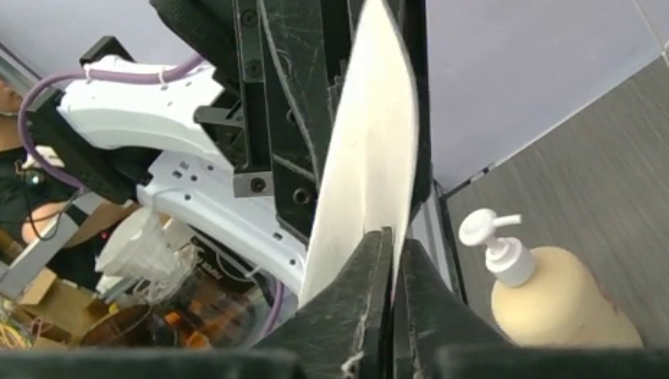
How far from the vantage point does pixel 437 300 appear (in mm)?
98

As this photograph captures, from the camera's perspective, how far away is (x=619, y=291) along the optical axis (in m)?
0.53

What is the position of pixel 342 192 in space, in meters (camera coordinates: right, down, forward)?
(0.002, 0.001, 0.147)

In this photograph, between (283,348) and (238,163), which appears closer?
(283,348)

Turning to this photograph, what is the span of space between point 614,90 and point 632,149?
0.386 feet

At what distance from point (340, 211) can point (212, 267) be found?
85.2 cm

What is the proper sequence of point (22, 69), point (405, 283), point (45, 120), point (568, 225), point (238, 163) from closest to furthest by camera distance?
point (405, 283)
point (238, 163)
point (45, 120)
point (568, 225)
point (22, 69)

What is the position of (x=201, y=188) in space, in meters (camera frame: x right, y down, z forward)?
(-0.116, -0.002, 0.569)

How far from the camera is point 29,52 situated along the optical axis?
0.81 m

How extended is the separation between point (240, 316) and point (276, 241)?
1.572ft

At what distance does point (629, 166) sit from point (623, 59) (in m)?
0.22

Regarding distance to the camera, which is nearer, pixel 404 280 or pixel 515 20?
pixel 404 280

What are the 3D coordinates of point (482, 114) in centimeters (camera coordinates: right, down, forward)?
(20.1, -10.1, 82.3)

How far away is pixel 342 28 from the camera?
8.35 inches

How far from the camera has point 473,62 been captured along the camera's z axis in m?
0.78

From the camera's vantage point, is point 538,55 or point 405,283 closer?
point 405,283

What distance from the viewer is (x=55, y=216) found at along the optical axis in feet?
2.87

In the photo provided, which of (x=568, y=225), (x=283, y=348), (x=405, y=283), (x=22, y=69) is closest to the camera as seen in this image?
(x=283, y=348)

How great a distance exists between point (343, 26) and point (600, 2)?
2.093 feet

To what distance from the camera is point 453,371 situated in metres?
0.04

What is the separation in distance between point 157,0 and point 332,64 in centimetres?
14.2

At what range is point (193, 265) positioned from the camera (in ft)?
3.06

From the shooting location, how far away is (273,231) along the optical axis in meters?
0.57
